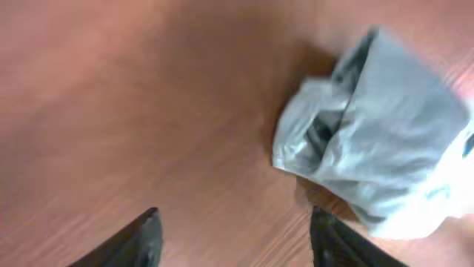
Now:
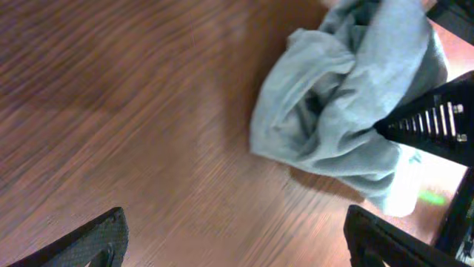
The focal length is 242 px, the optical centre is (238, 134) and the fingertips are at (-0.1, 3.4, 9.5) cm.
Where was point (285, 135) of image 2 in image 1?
[300, 155]
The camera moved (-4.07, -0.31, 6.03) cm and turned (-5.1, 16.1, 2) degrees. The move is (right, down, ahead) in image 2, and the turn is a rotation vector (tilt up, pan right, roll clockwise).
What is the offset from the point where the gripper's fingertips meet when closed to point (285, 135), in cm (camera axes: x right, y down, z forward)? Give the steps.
In image 1: (300, 155)
Lens distortion: small
Corrected for the turn = (300, 155) rotated by (5.1, -16.1, -2) degrees = (231, 132)
Disparity in x = 231 - 285 = -54 px
Pixels from centre = 231 - 238 = -7 px
Depth = (focal length * move right - pixels from centre * move ahead) / disparity = (242 * (-4.07) - (-7) * 6.03) / (-54) = (-984.94 - (-42.21)) / (-54) = -942.73 / (-54) = 17.5 cm
Right of the camera = (x - centre x) * depth / focal length = (285 - 238) * 17.5 / 242 = 3.4 cm
Down from the camera = (y - centre y) * depth / focal length = (135 - 134) * 17.5 / 242 = 0.1 cm
Offset = (right, down, depth) - fingertips = (3.4, 0.1, 17.5) - (-0.1, 3.4, 9.5) = (3.5, -3.3, 8.0) cm
Would closing now pinch that exact spot? no
